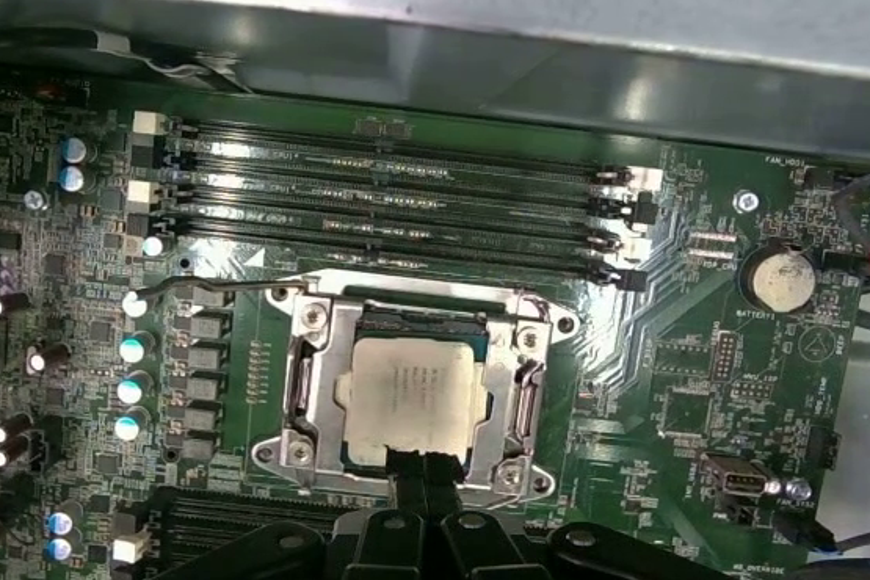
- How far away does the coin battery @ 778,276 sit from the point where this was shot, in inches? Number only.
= 7.9
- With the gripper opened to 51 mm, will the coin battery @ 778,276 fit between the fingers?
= yes
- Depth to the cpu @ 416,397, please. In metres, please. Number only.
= 0.202
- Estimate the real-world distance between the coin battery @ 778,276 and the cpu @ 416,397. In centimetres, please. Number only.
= 12.4
